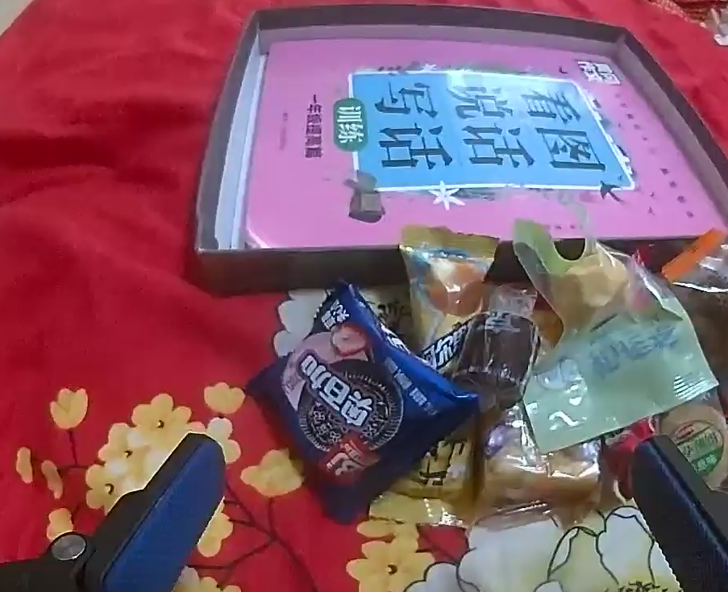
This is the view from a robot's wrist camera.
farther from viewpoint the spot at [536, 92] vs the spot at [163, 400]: The spot at [536, 92]
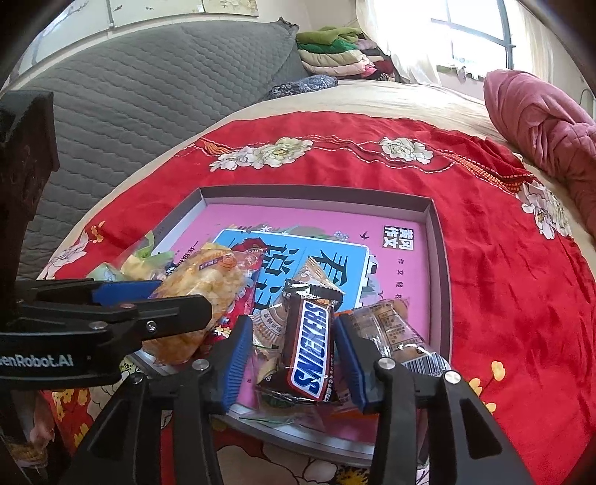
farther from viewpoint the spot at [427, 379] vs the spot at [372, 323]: The spot at [372, 323]
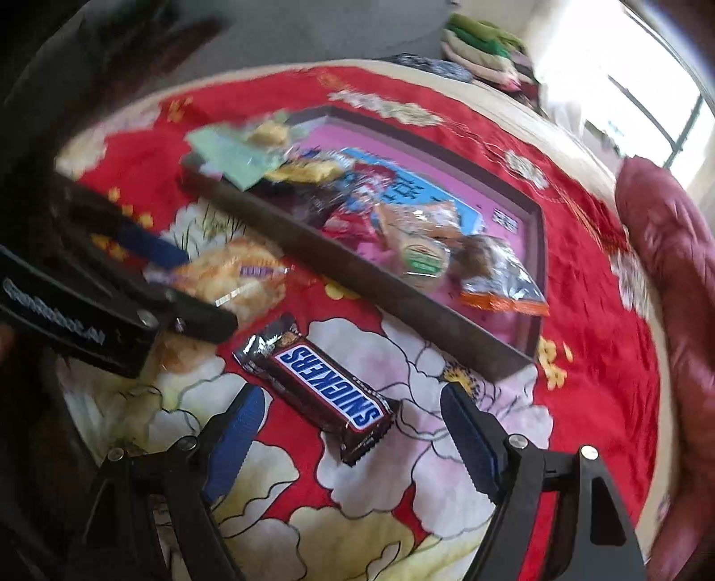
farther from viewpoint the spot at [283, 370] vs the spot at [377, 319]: The spot at [377, 319]
